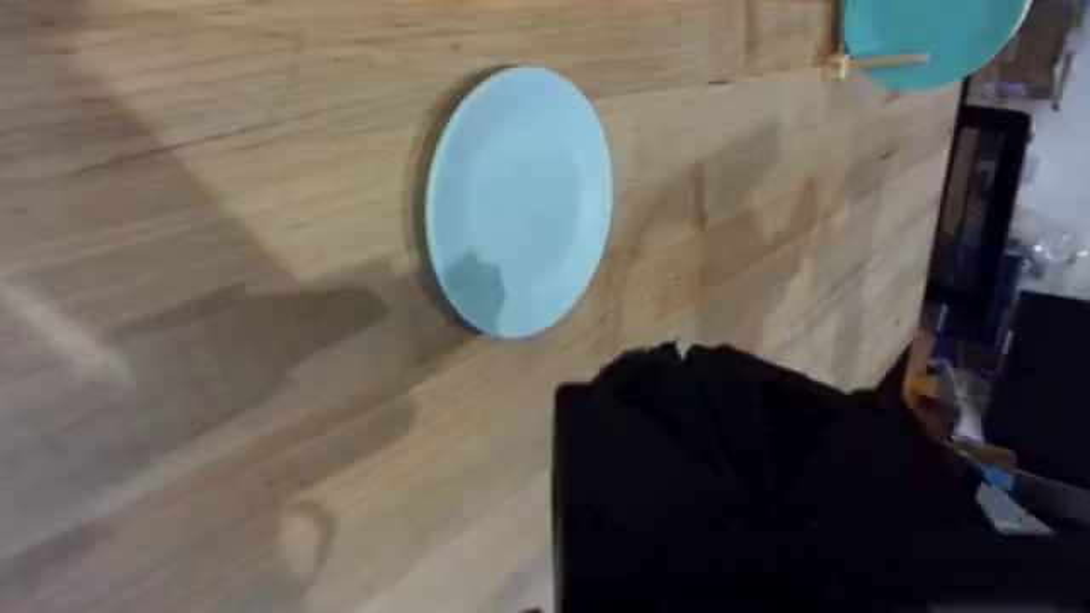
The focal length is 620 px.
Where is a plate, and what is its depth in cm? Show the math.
Position in the image: (520, 198)
Edges: (511, 67), (511, 338)
Span in the image = 338 - 67 = 271 px
Real span ≈ 11.3 cm
Distance = focal length · real span / span in the image = 620 · 11.3 / 271 = 25.9 cm
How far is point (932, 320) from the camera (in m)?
2.14
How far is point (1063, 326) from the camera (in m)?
1.94
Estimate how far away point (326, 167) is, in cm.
20.5
